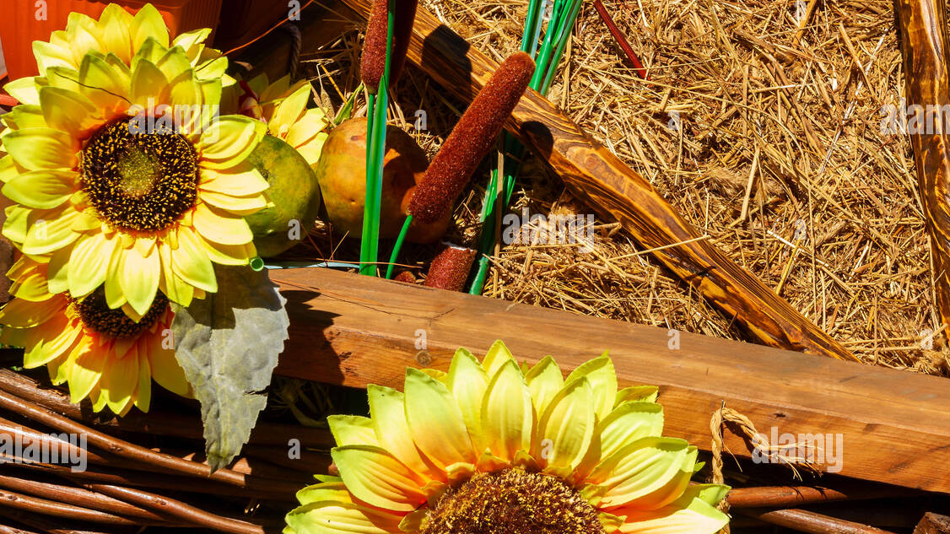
[request] What's nearer the camera in this picture, the spot at (583,205) or the gray-green fabric leaf at (230,354)?
[reply] the gray-green fabric leaf at (230,354)
[request] camera-to-spot at (38,456) minus camera-to-spot at (65,87)? [m]
[reply] 0.096 m
[request] Find the distance between the gray-green fabric leaf at (230,354) and the artificial yellow sunflower at (507,491). [m]
[reply] 0.152 m
[request] Estimate the real-world distance between the spot at (38,456) and the spot at (343,369). [m]
[reply] 0.186 m
[request] Which is nearer in depth, the artificial yellow sunflower at (507,491) or the spot at (343,369)?
[reply] the artificial yellow sunflower at (507,491)
